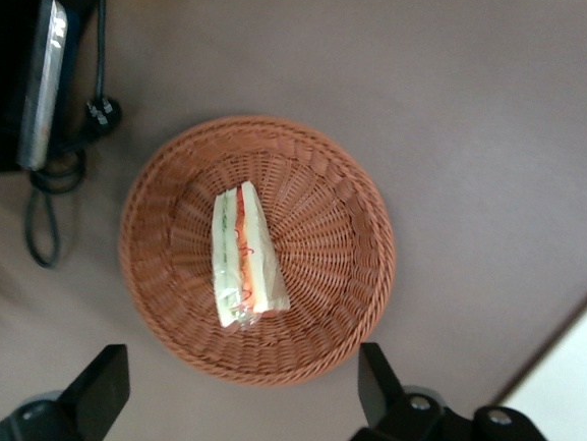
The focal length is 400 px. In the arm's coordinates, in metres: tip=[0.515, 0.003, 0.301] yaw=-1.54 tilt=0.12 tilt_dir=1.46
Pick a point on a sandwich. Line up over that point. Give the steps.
Sandwich: pixel (245, 260)
Spot straight below the gripper: (312, 228)
Offset right in the image ≈ -0.058 m
Offset up in the image ≈ -0.016 m
Image right, in the arm's axes = (cos(yaw), sin(yaw)) = (cos(-1.54), sin(-1.54)) = (0.031, -1.000)
Image up, in the arm's axes = (-sin(yaw), cos(yaw)) = (1.000, 0.031)
Move = offset right × image right + offset up × image up = -0.058 × (0.031, -1.000) + (-0.016) × (1.000, 0.031) = (-0.018, 0.058) m
New position = tip + move = (0.515, 0.003) + (-0.018, 0.058) = (0.497, 0.061) m
Distance to move = √((-0.018)² + 0.058²) = 0.061 m
Lined up to begin with (within 0.02 m)? 0.061 ≥ 0.02, so no
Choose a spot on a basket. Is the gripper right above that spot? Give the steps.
Basket: pixel (332, 244)
Spot straight below the gripper: (312, 228)
Offset right in the image ≈ 0.021 m
Offset up in the image ≈ -0.019 m
Image right, in the arm's axes = (cos(yaw), sin(yaw)) = (cos(-1.54), sin(-1.54)) = (0.031, -1.000)
Image up, in the arm's axes = (-sin(yaw), cos(yaw)) = (1.000, 0.031)
Move = offset right × image right + offset up × image up = 0.021 × (0.031, -1.000) + (-0.019) × (1.000, 0.031) = (-0.018, -0.022) m
New position = tip + move = (0.515, 0.003) + (-0.018, -0.022) = (0.497, -0.019) m
Distance to move = √((-0.018)² + (-0.022)²) = 0.028 m
Lined up (within 0.02 m)? 0.028 ≥ 0.02, so no
